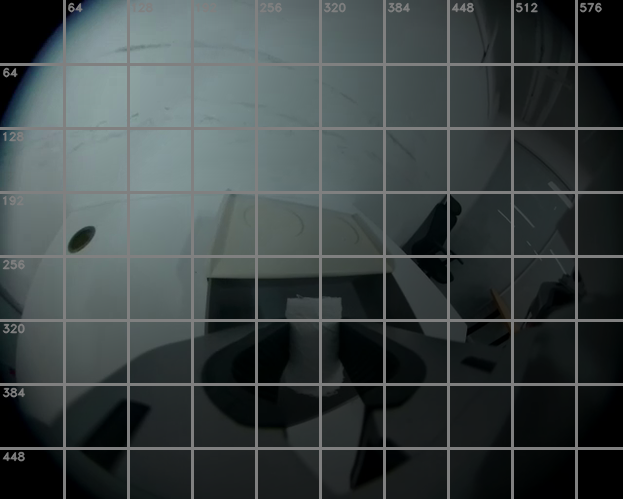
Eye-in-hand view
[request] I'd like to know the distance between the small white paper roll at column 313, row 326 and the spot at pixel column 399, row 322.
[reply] 16.2 centimetres.
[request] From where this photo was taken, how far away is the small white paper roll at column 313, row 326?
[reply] 9.1 centimetres.
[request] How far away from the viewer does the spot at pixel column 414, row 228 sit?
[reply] 130.4 centimetres.
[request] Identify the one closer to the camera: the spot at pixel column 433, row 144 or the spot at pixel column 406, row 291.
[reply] The spot at pixel column 406, row 291.
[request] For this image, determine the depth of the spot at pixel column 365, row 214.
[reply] 65.6 centimetres.
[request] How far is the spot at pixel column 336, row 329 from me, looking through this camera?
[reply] 9.4 centimetres.
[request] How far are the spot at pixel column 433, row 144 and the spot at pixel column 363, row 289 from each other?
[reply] 82.5 centimetres.
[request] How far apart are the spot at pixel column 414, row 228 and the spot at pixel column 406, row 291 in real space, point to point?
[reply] 134.1 centimetres.
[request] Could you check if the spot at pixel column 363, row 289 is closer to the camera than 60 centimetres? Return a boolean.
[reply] True
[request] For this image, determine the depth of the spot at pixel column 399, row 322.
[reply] 18.1 centimetres.
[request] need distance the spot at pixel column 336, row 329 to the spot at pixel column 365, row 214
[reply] 64.5 centimetres.
